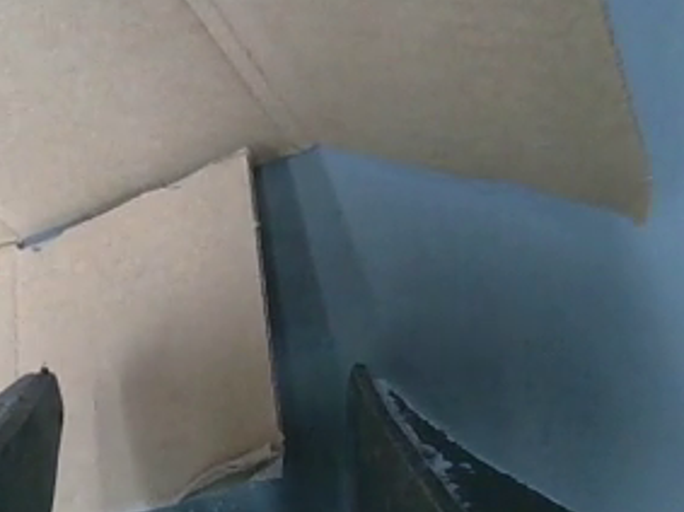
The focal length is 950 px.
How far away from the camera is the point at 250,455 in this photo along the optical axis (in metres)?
0.153

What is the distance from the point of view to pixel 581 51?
0.116 m

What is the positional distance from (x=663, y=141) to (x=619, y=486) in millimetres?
52

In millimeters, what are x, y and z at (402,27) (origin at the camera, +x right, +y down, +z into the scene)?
(7, -29, 122)

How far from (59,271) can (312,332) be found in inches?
1.97

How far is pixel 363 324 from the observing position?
161mm

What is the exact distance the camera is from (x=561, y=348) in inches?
5.91

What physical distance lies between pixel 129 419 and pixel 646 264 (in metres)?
0.088

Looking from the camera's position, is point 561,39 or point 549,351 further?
point 549,351

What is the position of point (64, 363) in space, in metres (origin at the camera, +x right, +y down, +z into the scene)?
(-0.051, 0.020, 0.170)

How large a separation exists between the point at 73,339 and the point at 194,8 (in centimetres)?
6.8

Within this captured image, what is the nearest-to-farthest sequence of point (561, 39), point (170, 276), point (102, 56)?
point (561, 39) < point (102, 56) < point (170, 276)

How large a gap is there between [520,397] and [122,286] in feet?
0.234

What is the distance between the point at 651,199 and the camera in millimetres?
146

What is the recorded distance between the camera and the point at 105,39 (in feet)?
0.451

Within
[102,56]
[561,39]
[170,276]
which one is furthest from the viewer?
[170,276]

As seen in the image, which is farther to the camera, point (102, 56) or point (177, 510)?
point (177, 510)

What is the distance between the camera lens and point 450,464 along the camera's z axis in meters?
0.108

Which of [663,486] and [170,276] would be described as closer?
[663,486]

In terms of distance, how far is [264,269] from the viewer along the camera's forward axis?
0.167 m

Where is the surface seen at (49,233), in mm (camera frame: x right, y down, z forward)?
(-56, -4, 178)

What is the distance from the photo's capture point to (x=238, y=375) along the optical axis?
15.6 cm

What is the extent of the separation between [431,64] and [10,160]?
0.076 m
